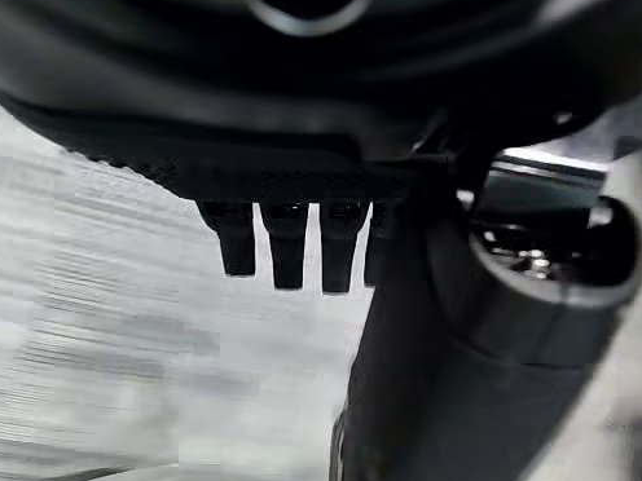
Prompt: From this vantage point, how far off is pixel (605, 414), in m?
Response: 0.726

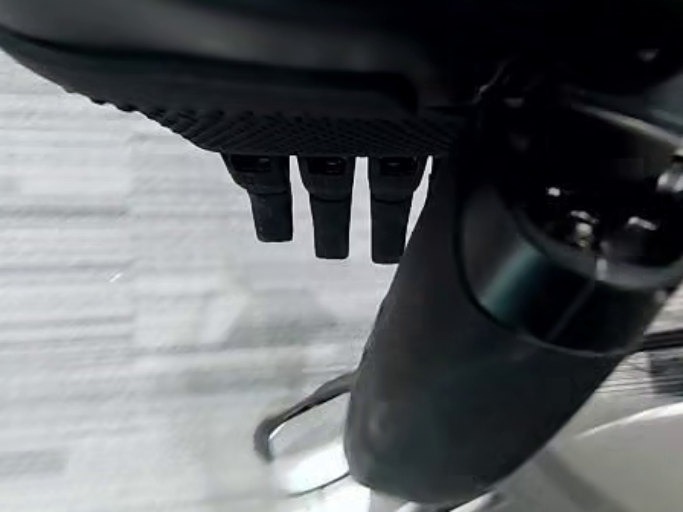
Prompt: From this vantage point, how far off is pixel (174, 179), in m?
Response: 0.571

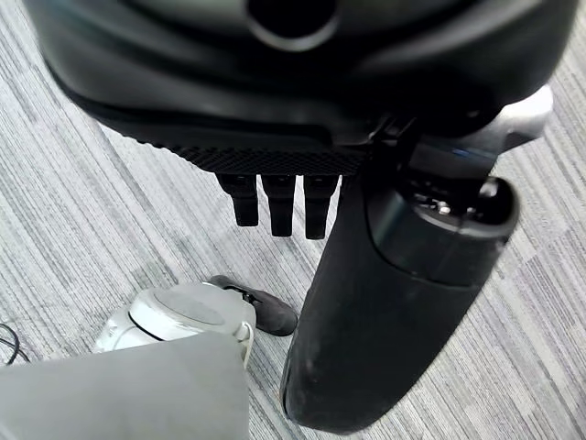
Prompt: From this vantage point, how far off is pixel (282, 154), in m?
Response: 0.072

